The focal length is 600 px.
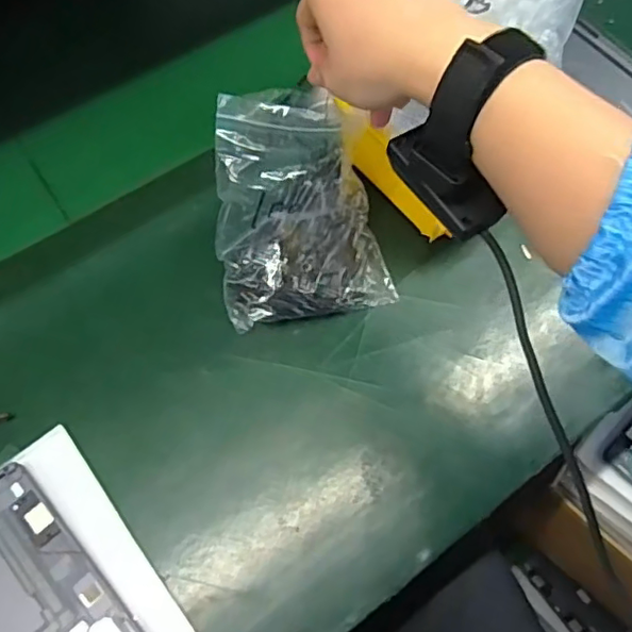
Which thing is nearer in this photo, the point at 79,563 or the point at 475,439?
the point at 79,563

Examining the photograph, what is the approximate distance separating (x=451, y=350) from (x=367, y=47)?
253mm

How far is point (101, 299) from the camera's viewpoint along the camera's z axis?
1.595 feet

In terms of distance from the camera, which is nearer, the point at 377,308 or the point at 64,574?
the point at 64,574

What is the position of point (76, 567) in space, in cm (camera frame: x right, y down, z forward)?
(-16.0, 16.8, 40.2)

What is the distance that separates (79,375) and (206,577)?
0.181 m

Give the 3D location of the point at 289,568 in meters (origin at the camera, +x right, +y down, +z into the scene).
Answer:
(-0.017, 0.169, 0.403)

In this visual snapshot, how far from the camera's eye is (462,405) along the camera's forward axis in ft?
1.516

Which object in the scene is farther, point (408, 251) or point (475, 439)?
point (408, 251)

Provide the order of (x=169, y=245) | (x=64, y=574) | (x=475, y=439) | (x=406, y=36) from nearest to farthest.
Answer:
(x=406, y=36) → (x=64, y=574) → (x=475, y=439) → (x=169, y=245)

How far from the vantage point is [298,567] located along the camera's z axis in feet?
1.323

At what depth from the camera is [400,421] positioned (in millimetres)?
456

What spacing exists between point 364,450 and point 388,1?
29.2 cm

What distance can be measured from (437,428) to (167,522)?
207 millimetres

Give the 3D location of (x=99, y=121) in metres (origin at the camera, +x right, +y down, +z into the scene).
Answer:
(-0.213, -0.191, 0.594)

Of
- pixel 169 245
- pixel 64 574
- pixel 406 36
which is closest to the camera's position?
pixel 406 36

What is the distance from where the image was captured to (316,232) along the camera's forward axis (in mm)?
504

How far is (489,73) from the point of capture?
0.264 m

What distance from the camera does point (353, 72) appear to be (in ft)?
1.057

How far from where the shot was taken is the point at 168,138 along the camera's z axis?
0.577 metres

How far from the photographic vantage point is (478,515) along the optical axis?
16.74 inches

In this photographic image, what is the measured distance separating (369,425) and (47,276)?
0.286 meters

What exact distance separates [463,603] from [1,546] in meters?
0.383
